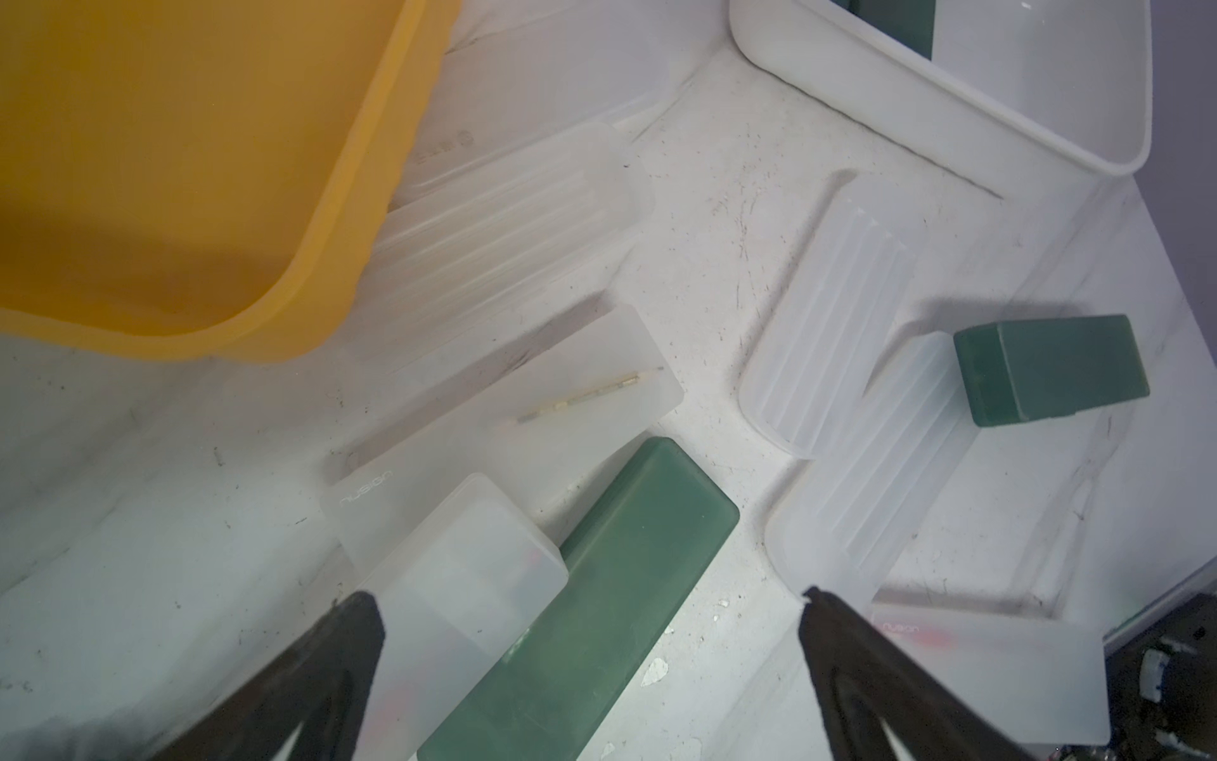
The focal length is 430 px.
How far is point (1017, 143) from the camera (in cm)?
32.8
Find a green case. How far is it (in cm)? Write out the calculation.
Pixel: (1041, 368)
Opposite edges: (1045, 319), (1059, 416)
Size in the image = √((1059 - 1045)² + (416 - 319)²) = 98 px
Actual size ≈ 6.7 cm
Distance from the camera = focal length · actual size / size in the image = 430 · 6.7 / 98 = 29.4 cm
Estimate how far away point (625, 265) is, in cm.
29.4
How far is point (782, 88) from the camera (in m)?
0.351
